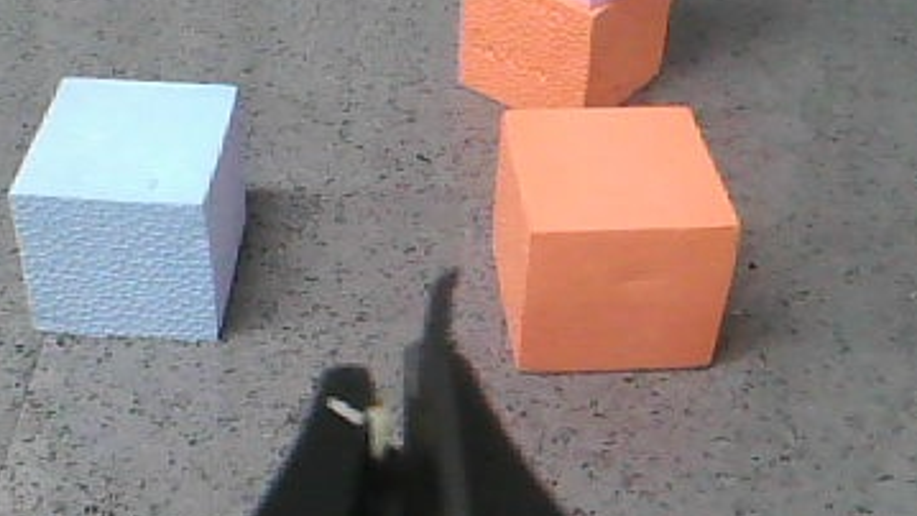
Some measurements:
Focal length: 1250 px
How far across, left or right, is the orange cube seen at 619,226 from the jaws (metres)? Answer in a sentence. Lining my fingers up with the orange cube seen at 619,226 takes a sideways move of 0.066 m right.
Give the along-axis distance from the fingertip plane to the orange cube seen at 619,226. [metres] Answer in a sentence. Counting only the direction the gripper points, the orange cube seen at 619,226 is ahead of the jaw tips by 0.232 m.
